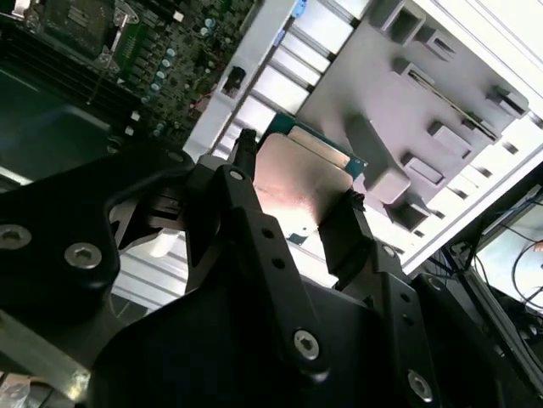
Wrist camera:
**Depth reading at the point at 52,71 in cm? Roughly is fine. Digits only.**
36

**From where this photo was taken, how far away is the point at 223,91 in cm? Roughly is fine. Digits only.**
22

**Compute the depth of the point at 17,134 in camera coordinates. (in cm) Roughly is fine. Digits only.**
30

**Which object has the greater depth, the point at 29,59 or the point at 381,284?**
point at 29,59

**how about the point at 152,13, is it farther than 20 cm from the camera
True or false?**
True.

